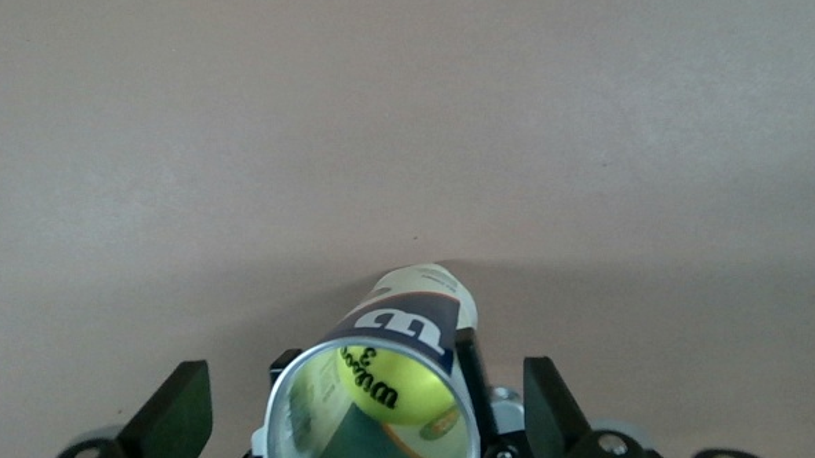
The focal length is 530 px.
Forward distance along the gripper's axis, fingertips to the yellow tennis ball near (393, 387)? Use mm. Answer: 50 mm.
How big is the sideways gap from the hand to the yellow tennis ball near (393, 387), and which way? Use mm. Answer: 7 mm right.
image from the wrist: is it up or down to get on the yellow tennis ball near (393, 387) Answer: Down.
